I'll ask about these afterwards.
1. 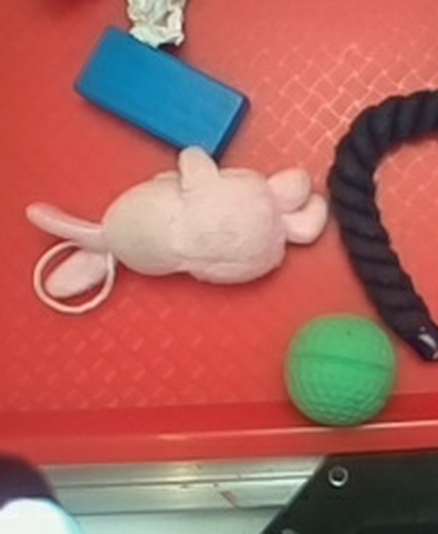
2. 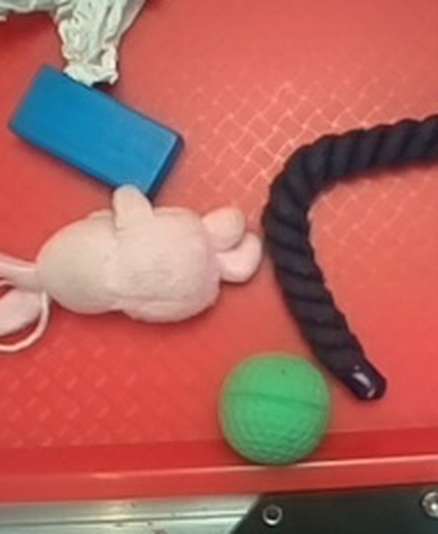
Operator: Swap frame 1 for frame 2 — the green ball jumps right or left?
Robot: Left
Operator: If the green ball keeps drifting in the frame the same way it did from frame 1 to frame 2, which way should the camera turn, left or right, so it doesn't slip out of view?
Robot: Left
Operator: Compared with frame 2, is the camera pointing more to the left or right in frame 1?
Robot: Left
